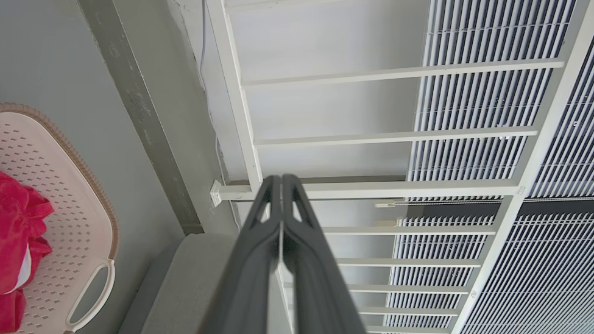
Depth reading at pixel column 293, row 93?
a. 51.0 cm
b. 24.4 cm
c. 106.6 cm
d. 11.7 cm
c
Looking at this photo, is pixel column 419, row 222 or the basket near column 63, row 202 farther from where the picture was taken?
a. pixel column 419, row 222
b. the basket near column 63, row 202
a
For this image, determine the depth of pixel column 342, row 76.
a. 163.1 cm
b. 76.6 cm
b
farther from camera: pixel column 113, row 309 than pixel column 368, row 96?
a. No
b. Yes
a
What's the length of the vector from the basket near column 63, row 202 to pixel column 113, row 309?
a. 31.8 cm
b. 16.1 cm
a
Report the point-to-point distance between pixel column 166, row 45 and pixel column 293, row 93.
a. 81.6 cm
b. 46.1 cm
b
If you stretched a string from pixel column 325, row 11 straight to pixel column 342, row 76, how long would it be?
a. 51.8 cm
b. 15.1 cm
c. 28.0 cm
c
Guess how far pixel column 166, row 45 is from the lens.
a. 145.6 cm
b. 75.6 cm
b
